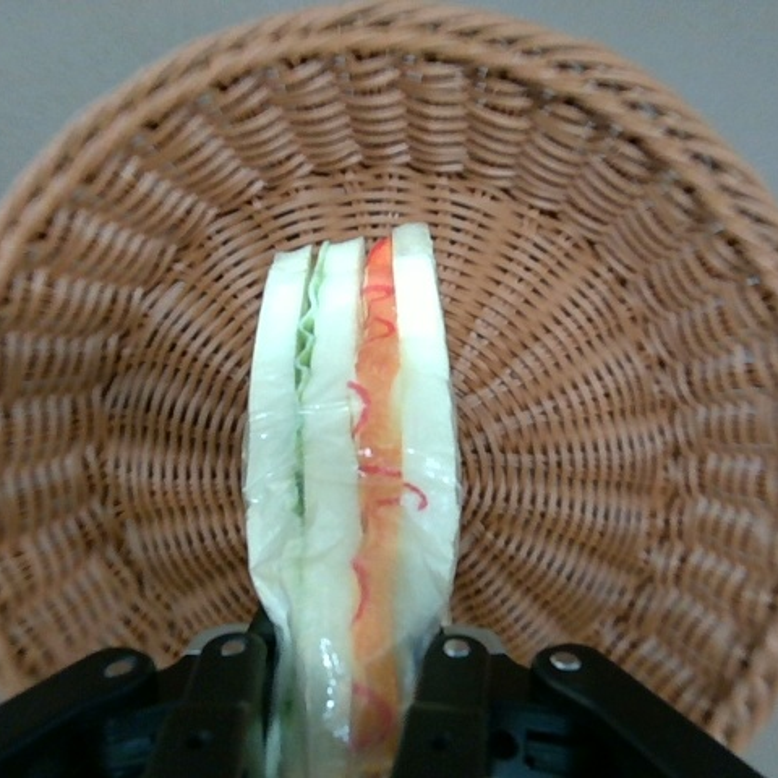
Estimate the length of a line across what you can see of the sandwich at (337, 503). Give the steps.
Real size ≈ 4.8 cm
Opposite edges: (247, 507), (459, 498)
Apparent size = √((459 − 247)² + (507 − 498)²) = 212 px
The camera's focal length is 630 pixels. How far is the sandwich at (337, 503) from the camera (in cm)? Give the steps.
Distance = focal length × real size / apparent size = 630 × 4.8 / 212 = 14.3 cm
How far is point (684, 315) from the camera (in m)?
0.217
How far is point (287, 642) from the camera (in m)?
0.127
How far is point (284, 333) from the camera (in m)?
0.164
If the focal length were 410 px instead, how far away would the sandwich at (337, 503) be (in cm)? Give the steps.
Distance = focal length × real size / apparent size = 410 × 4.8 / 212 = 9.3 cm
